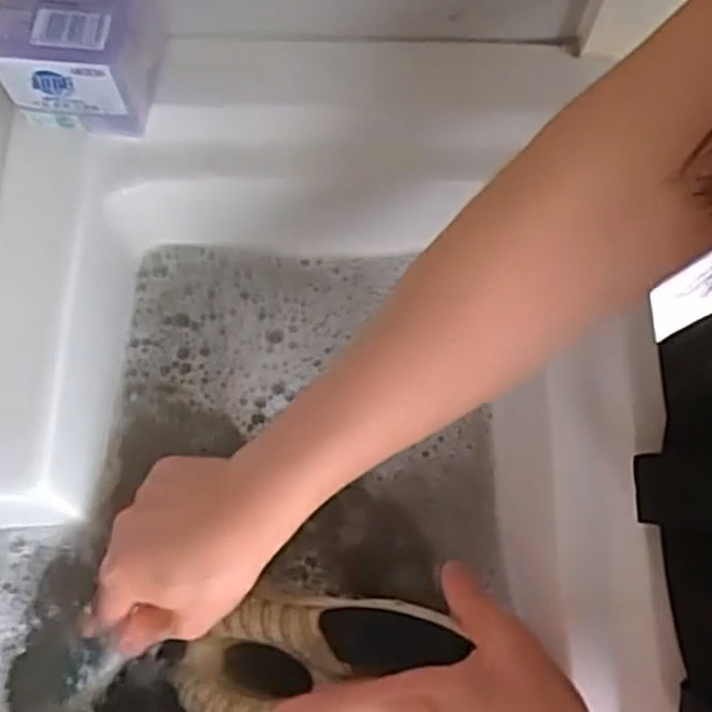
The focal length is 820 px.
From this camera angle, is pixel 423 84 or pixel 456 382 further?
pixel 423 84

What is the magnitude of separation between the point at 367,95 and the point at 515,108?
9.3 centimetres

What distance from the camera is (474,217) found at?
34.6 cm

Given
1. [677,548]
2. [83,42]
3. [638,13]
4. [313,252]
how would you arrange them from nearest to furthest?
[677,548] → [83,42] → [638,13] → [313,252]

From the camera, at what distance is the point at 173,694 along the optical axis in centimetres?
48.1

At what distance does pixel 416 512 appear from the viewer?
505 mm

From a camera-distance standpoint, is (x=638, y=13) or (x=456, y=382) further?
(x=638, y=13)

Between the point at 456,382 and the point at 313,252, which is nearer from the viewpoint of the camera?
the point at 456,382

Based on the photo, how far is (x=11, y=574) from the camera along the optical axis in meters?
0.471

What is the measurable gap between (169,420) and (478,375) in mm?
225

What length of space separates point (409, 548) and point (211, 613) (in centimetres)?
12.3

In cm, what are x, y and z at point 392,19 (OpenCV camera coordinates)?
(2.3, -20.9, 50.3)

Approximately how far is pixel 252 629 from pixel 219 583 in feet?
0.186

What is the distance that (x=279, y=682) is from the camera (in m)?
0.475

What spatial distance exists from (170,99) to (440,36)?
0.173 m

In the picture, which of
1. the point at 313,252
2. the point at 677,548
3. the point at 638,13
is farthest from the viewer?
the point at 313,252

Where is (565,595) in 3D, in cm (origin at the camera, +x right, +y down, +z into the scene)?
(11.0, 12.6, 43.1)

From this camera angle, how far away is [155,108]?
1.646ft

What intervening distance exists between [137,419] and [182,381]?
0.121ft

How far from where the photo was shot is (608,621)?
415 millimetres

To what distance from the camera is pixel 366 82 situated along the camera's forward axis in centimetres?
50.6

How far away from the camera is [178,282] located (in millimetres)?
543

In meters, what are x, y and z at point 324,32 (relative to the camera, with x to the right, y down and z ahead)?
(-0.020, -0.203, 0.509)
